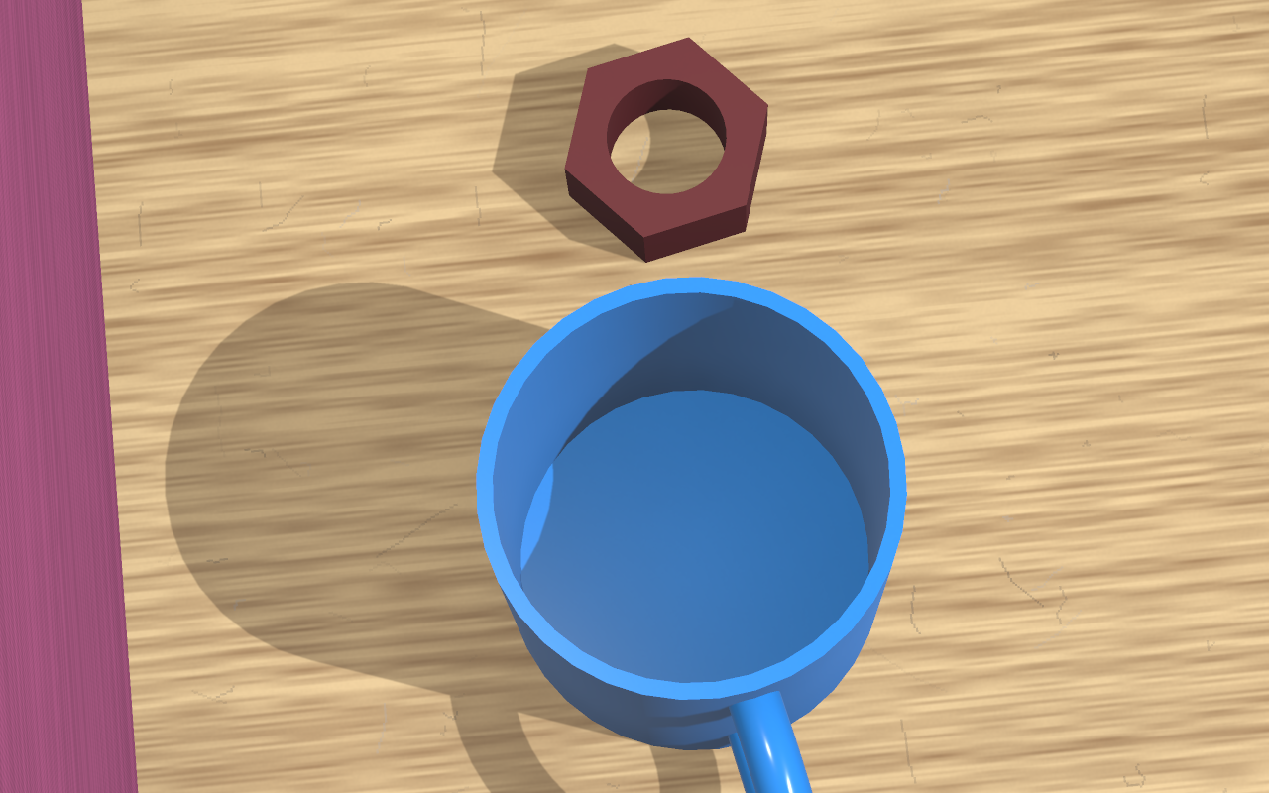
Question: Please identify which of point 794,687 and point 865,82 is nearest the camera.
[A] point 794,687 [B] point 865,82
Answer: A

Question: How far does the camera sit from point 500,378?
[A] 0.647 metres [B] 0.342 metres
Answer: A

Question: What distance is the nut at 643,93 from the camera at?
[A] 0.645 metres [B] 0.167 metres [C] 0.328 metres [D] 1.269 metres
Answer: A

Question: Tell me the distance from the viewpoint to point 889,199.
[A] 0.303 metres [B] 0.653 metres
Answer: B

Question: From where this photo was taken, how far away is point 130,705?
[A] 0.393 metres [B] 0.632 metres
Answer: B

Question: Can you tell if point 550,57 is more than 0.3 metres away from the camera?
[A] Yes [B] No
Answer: A

